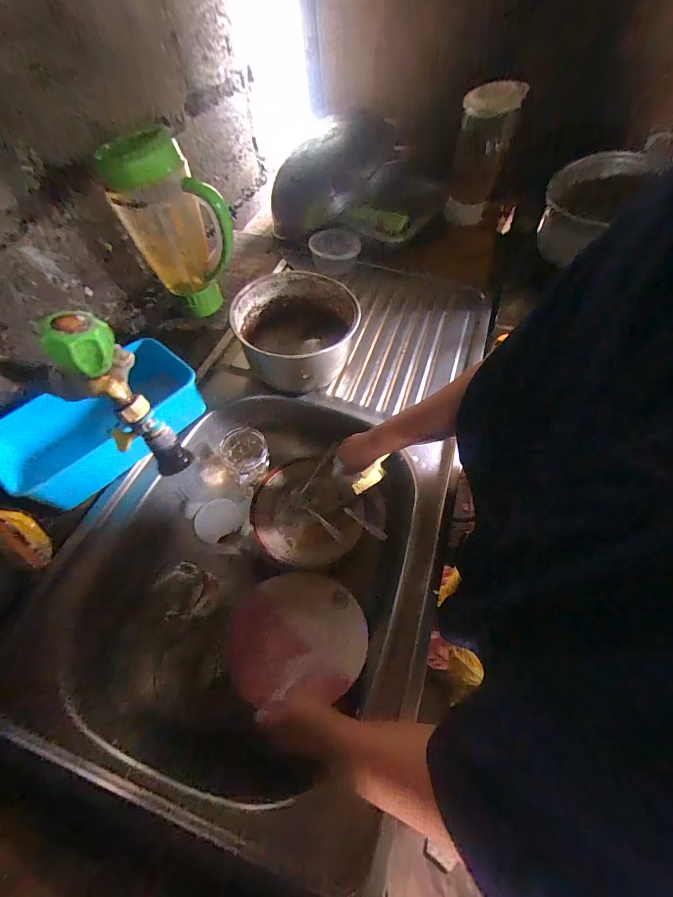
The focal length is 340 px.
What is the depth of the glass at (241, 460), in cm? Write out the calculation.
Edge pixels: (245, 427), (245, 487)
True size ≈ 10.9 cm
Size in the image = 487 - 427 = 60 px
Distance from the camera = focal length · true size / size in the image = 340 · 10.9 / 60 = 61.8 cm
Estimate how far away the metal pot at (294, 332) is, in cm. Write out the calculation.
Edge pixels: (228, 317), (361, 317)
True size ≈ 23.6 cm
Size in the image = 361 - 228 = 133 px
Distance from the camera = focal length · true size / size in the image = 340 · 23.6 / 133 = 60.3 cm
